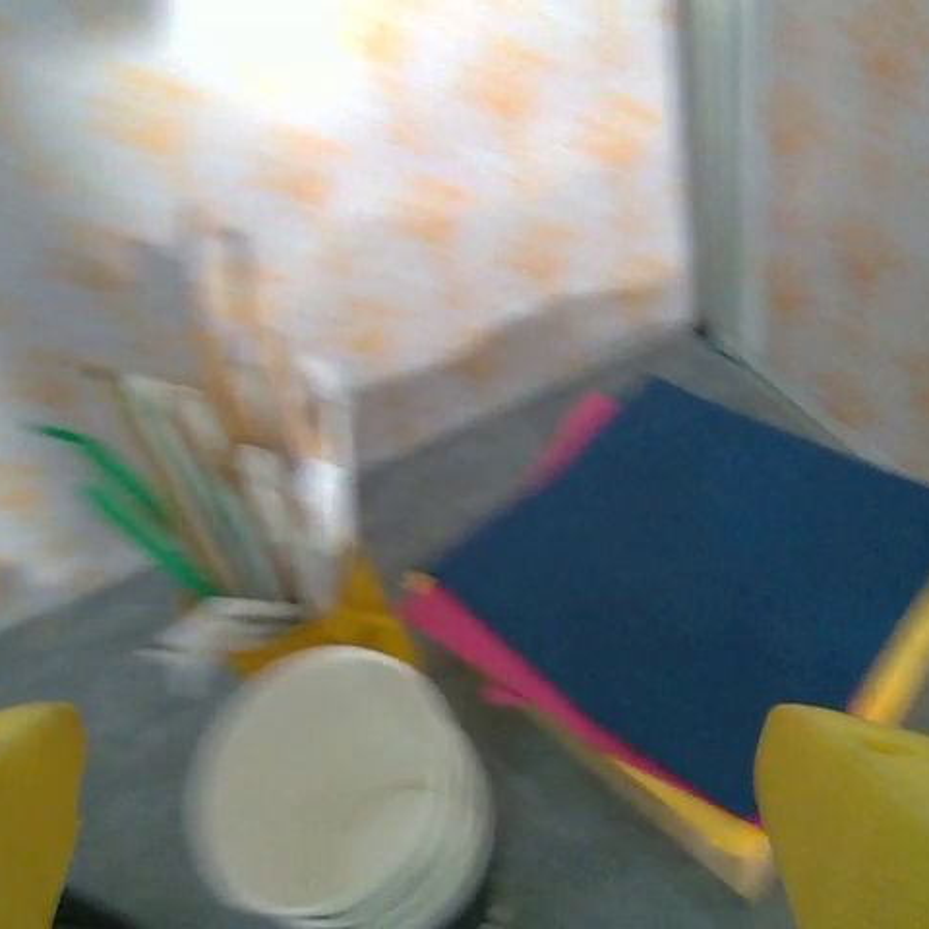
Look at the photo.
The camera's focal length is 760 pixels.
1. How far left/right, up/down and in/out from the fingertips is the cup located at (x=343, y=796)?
left 1.0 inches; down 5.1 inches; forward 3.9 inches
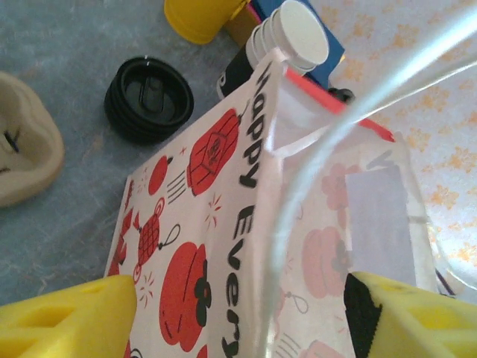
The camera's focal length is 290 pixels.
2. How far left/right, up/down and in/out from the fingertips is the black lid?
left 4.1 inches; up 0.3 inches; forward 10.7 inches
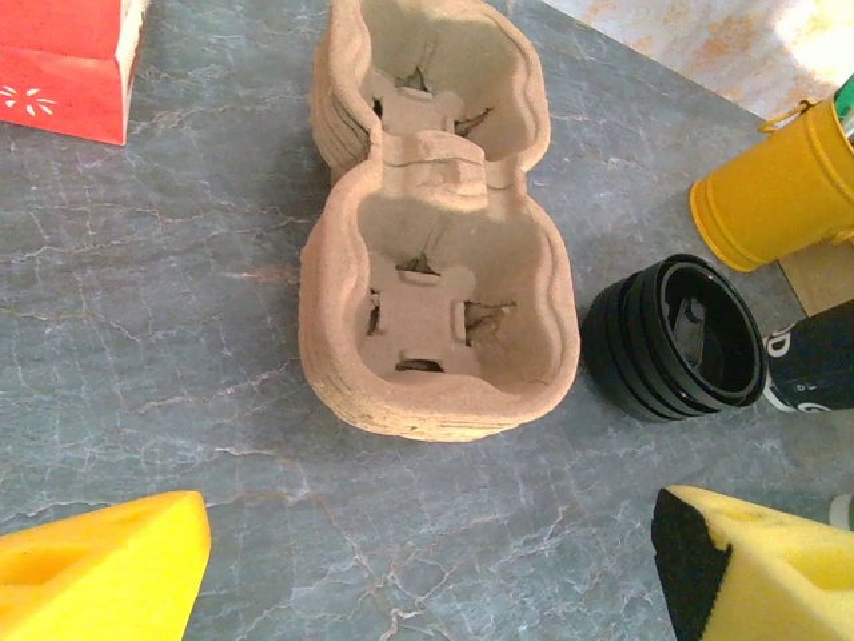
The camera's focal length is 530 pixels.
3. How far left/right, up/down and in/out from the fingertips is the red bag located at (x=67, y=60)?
left 5.2 inches; up 3.0 inches; forward 5.5 inches
